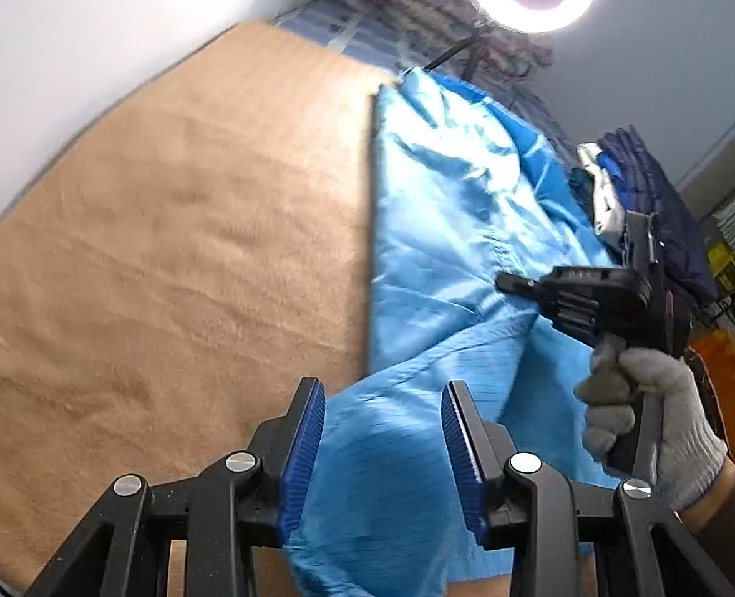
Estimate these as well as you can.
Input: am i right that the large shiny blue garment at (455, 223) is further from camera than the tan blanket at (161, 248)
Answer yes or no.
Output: yes
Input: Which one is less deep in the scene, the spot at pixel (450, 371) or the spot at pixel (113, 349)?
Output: spot at pixel (113, 349)
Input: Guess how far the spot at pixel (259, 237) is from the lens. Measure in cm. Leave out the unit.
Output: 26.9
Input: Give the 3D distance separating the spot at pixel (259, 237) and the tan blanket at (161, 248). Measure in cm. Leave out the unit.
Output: 7.2
